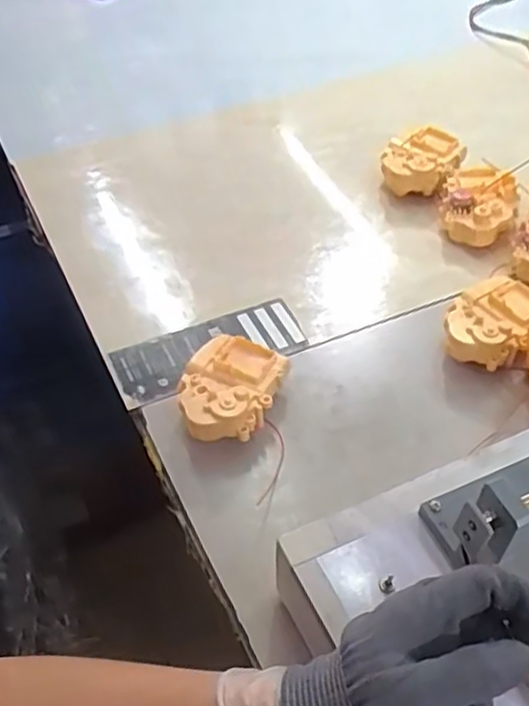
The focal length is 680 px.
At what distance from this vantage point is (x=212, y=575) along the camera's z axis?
17.99 inches

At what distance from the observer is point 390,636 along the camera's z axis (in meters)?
0.28

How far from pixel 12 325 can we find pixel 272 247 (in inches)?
17.60

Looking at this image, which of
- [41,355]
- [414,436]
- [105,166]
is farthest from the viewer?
[41,355]

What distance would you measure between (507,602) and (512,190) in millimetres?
522

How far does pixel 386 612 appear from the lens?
0.29 meters

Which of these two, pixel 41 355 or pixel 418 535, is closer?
pixel 418 535

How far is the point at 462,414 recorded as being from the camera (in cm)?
55.9

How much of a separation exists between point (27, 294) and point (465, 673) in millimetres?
816

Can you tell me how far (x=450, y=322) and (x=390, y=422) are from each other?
0.10 m

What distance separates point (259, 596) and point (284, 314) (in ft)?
0.94

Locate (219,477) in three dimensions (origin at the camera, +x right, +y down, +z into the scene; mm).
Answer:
(-34, 100, 527)

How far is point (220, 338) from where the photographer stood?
56.9 cm

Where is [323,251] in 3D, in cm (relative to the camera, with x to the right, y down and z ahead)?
(5.9, -9.0, 69.9)

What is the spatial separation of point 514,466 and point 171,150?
60.0 centimetres

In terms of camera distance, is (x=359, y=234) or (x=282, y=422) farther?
(x=359, y=234)

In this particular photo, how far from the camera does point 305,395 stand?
0.57 metres

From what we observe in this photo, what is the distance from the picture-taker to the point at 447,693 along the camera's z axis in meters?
0.26

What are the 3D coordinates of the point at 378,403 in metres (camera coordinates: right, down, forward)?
(0.096, 0.046, 0.566)

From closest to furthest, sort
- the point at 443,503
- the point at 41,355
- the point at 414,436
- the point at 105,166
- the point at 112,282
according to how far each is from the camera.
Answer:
the point at 443,503 < the point at 414,436 < the point at 112,282 < the point at 105,166 < the point at 41,355

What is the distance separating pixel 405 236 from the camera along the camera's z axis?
2.404ft

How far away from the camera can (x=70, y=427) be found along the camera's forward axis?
44.61 inches
